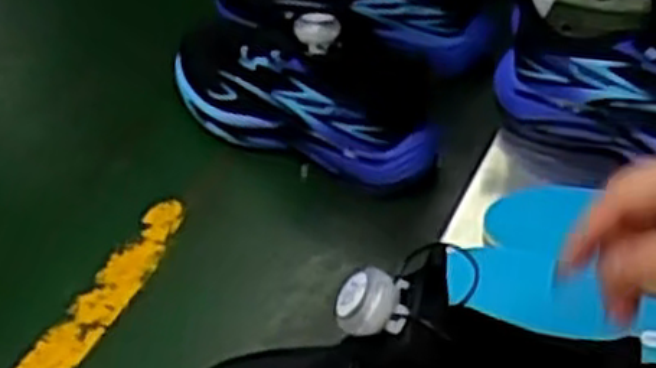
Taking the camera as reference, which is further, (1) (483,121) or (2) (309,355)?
(1) (483,121)

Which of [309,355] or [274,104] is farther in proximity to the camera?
[274,104]

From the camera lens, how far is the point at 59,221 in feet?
2.270

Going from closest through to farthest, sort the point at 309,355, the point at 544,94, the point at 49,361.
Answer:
the point at 309,355, the point at 49,361, the point at 544,94

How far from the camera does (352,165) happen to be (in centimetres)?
66.7

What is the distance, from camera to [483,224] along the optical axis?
2.020 feet

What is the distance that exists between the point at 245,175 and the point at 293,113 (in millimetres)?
62

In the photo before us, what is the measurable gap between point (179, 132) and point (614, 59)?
299 millimetres

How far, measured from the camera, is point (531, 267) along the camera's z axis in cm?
59.1

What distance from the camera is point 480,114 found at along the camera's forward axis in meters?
0.689

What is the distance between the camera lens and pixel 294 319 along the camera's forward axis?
0.616 metres

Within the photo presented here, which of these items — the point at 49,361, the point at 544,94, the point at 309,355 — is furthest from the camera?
the point at 544,94

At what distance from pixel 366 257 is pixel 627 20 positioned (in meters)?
0.218

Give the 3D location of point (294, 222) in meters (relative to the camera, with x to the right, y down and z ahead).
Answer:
(-0.022, 0.026, 0.682)

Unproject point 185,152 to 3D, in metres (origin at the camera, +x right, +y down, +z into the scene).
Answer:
(-0.099, -0.022, 0.715)

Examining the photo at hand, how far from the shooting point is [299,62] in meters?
0.651

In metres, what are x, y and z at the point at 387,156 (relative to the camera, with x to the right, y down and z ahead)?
(0.038, -0.017, 0.662)

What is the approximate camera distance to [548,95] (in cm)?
65.8

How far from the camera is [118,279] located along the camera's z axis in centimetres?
63.6

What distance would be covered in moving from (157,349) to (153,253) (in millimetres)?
72

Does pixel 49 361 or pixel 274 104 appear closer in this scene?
pixel 49 361

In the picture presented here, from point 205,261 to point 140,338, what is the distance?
0.070m

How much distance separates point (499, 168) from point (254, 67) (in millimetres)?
198
